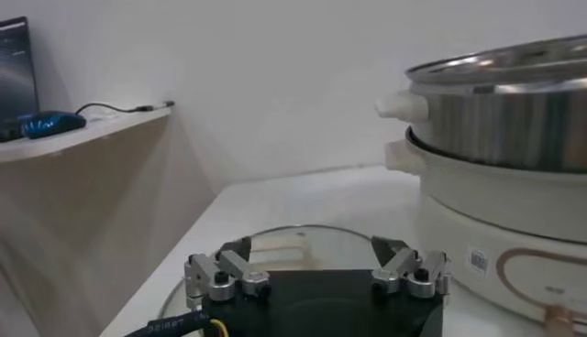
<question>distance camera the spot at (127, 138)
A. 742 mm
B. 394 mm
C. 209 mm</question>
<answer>A</answer>
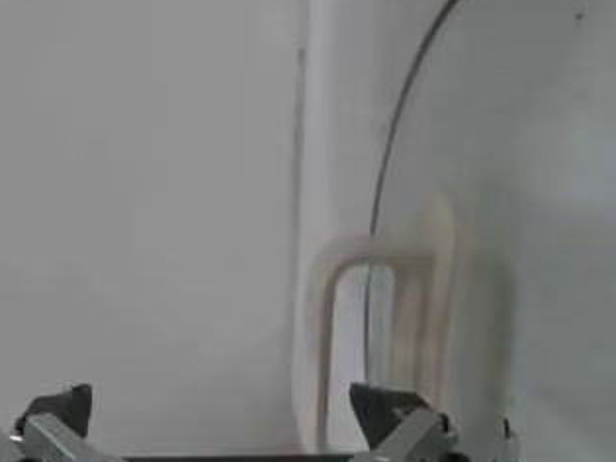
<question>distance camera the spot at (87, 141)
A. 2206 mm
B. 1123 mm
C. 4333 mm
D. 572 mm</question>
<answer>D</answer>
